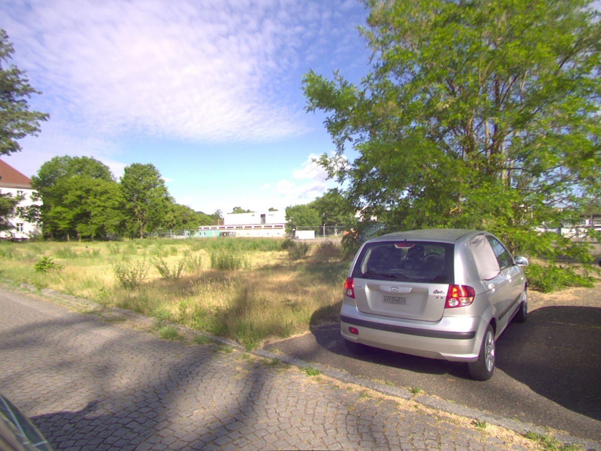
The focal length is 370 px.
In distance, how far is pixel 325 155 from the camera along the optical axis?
11199mm

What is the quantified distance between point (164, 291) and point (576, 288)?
9.94 meters

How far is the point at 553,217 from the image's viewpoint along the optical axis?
14.0m

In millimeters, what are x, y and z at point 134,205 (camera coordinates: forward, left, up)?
(53580, 23545, 2735)

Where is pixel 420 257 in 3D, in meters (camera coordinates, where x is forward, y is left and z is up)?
(5.09, -1.63, -0.42)

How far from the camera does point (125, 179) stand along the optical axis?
2083 inches

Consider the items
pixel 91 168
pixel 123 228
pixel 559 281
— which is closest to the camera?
pixel 559 281

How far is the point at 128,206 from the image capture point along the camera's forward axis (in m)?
52.2

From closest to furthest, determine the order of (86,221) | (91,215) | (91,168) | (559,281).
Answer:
(559,281) < (91,215) < (86,221) < (91,168)

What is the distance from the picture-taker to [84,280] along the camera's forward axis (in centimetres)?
1198

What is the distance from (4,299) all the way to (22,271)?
19.7 feet

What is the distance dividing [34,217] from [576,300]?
304 feet

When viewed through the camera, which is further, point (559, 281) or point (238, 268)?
point (238, 268)

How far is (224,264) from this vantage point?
1379 cm

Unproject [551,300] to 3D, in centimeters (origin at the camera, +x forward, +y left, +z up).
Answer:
(702, -475, -138)

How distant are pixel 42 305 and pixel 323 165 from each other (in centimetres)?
790

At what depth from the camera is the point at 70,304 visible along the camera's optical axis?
8647mm

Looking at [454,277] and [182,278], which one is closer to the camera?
[454,277]

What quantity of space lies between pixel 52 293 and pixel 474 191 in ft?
35.1

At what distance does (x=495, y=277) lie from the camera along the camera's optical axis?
3.80 metres

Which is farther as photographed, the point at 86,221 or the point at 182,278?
the point at 86,221

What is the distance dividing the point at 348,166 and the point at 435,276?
7671 mm

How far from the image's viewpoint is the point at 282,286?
384 inches
